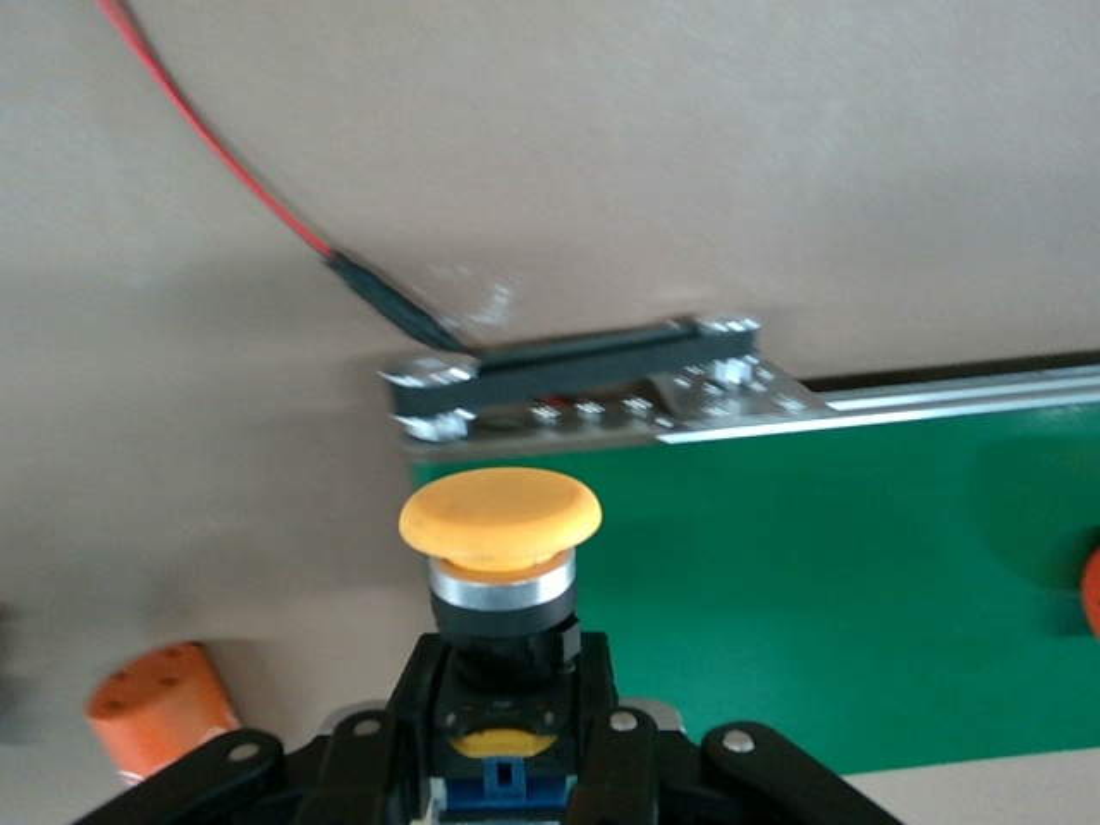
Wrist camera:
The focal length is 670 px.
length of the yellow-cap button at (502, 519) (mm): 39
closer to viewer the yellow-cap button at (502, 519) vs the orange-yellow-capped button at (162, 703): yellow-cap button
